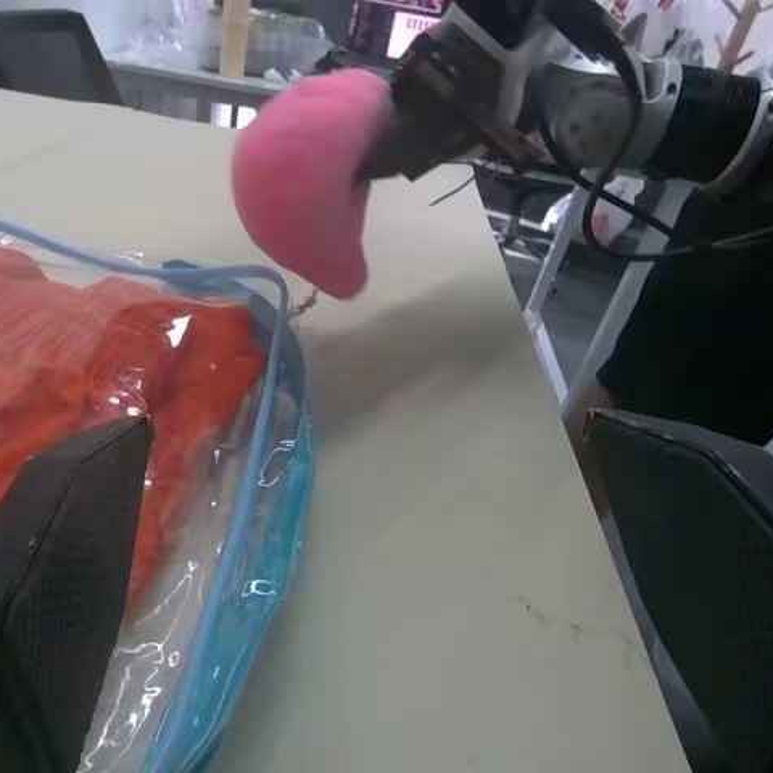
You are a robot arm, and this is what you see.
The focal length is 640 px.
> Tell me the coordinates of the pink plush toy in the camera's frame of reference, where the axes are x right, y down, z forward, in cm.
[0.1, -7.4, 25.5]
